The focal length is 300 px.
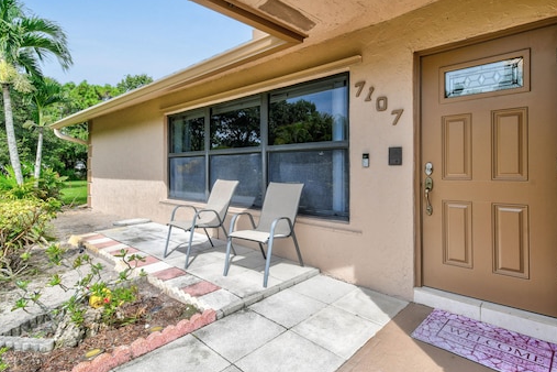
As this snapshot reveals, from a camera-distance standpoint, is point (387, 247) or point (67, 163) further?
point (67, 163)

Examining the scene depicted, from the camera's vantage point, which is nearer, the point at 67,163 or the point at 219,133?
the point at 219,133

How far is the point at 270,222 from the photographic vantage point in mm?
3592

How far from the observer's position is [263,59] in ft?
12.5

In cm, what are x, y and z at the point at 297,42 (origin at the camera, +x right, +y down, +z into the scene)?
(19, -146, 297)

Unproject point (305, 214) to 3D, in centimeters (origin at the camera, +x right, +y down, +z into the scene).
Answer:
(34, 33, 371)

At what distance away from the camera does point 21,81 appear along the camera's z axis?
9.42 m

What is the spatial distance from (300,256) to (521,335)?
6.51ft

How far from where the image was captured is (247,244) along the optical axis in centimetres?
443

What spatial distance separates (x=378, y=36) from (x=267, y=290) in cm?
264

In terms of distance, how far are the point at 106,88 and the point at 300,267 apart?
94.9 feet

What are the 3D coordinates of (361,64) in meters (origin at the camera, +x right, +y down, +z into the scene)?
(0.85, -1.23, 2.94)

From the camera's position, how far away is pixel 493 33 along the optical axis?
7.22 feet

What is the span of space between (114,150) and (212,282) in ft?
20.4

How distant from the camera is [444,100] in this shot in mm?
2516

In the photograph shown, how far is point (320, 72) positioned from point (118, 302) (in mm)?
2890

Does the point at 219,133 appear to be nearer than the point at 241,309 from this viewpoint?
No

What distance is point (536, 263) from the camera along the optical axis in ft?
7.10

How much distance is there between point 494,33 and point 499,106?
1.85ft

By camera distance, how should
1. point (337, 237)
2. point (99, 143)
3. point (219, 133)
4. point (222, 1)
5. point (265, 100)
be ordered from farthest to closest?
point (99, 143) → point (219, 133) → point (265, 100) → point (337, 237) → point (222, 1)

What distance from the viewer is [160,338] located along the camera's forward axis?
2166mm

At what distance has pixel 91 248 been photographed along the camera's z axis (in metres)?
4.62

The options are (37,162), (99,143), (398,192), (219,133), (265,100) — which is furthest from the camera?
(37,162)
